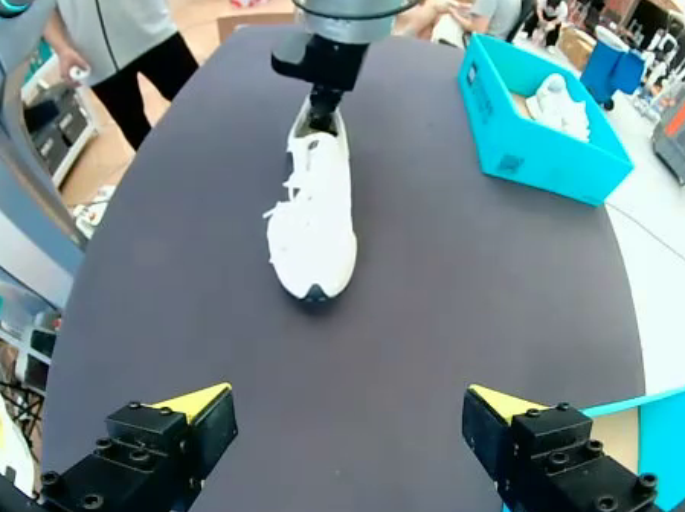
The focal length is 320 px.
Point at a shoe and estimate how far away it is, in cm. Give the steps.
Position in the image: (311, 212)
Endpoints: (275, 204), (351, 197)
Size in pixels = √((351 - 275)² + (204 - 197)²) = 76 px
Real size ≈ 9.1 cm
Depth = focal length · real size / size in pixels = 320 · 9.1 / 76 = 38.3 cm
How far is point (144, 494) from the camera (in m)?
0.05
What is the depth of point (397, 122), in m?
0.56
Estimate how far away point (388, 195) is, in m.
0.47
